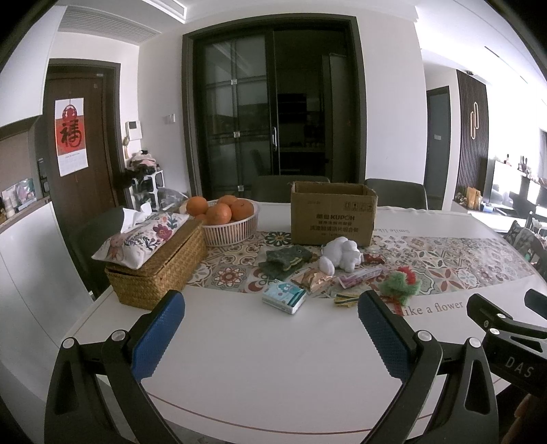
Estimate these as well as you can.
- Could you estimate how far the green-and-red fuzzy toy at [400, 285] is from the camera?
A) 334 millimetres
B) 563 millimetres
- A
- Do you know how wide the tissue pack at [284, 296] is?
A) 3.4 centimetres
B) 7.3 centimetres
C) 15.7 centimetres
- B
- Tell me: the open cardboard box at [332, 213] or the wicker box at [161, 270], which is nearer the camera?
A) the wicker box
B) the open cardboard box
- A
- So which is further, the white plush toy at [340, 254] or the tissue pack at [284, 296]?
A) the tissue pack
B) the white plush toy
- B
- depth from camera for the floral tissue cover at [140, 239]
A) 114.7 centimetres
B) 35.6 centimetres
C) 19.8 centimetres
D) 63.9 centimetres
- B
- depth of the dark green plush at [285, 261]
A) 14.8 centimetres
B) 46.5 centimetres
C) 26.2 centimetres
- B
